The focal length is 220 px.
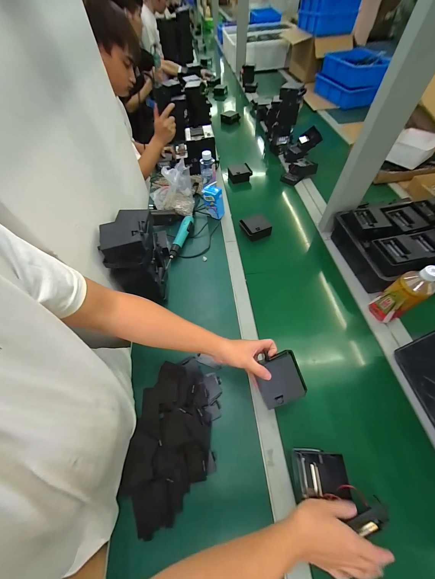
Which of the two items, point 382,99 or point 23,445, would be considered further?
point 382,99

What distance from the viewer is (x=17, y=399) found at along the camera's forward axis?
214 millimetres

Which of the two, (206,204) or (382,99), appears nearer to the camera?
(382,99)

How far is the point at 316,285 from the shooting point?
1.175 metres

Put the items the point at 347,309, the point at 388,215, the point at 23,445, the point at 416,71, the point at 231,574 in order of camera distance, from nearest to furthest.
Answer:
1. the point at 23,445
2. the point at 231,574
3. the point at 416,71
4. the point at 388,215
5. the point at 347,309

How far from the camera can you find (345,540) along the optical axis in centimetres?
30.8

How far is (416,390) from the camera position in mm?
469

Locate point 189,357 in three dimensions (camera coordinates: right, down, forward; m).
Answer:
(-0.072, 0.175, 0.554)

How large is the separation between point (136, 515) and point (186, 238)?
728 mm

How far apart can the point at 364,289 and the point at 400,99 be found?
45.7 centimetres

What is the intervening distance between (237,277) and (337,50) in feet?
7.286

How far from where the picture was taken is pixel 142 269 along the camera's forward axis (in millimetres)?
497

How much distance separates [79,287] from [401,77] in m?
0.725

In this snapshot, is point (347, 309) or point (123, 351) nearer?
point (123, 351)

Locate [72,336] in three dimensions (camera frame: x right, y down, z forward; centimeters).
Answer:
(-19.1, 6.3, 28.3)

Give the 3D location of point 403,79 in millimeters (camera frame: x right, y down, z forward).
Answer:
(381, -430, 440)

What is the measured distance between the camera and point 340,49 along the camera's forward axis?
165.8 centimetres

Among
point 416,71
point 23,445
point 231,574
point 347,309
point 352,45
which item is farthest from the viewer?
point 352,45

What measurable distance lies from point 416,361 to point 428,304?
393 millimetres

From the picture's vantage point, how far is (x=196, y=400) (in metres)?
0.477

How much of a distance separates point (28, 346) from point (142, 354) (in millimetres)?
334

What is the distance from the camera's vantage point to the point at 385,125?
1.683ft

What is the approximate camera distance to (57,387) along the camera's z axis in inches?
10.23
